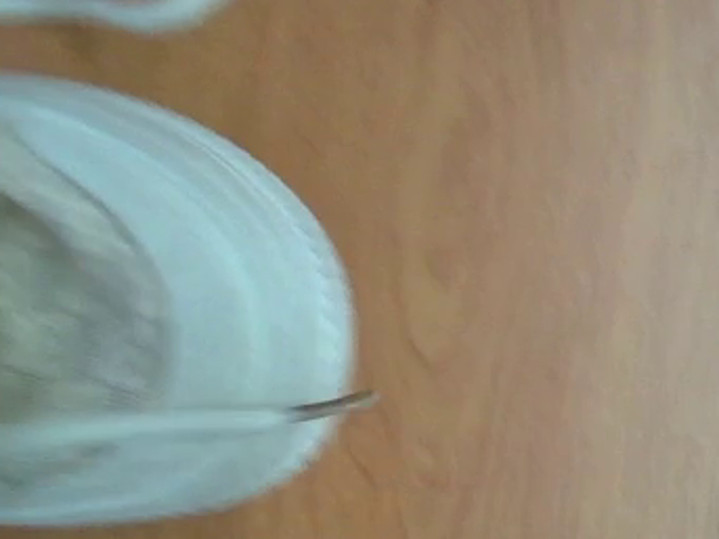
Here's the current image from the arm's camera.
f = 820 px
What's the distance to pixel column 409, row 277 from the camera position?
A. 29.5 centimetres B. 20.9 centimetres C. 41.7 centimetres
B.
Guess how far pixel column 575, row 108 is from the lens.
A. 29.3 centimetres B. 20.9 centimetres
B.
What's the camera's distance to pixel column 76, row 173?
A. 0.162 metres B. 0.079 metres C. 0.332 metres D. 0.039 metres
A.
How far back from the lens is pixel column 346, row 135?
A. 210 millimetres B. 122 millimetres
A.
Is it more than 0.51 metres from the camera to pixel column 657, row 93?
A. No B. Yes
A.
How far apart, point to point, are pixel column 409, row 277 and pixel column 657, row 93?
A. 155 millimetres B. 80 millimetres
B.
